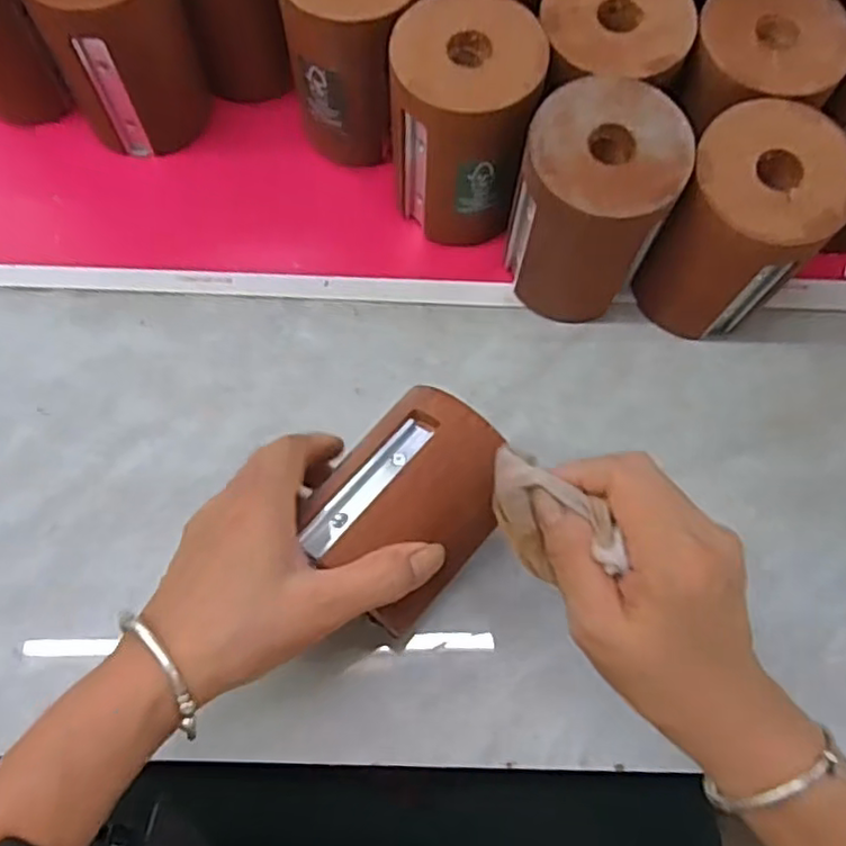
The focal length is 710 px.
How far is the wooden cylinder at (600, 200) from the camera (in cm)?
38.8
